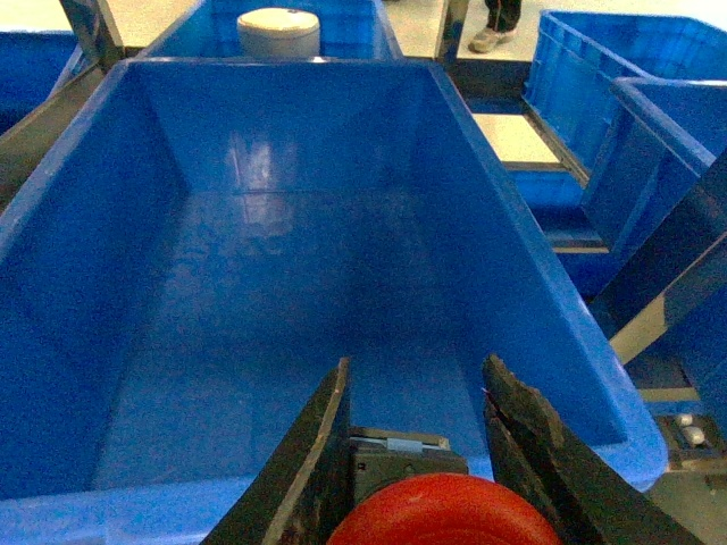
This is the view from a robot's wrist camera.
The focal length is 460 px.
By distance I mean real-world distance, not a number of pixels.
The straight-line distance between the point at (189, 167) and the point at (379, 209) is 24.9 cm.
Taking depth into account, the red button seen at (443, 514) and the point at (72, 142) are 42.3 cm apart.
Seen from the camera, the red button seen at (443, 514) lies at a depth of 6.3 cm.
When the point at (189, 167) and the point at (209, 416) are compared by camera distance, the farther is the point at (189, 167).
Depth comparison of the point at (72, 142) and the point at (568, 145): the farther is the point at (568, 145).
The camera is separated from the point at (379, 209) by 60.2 cm.
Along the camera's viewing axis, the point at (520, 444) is 7.6 cm out.
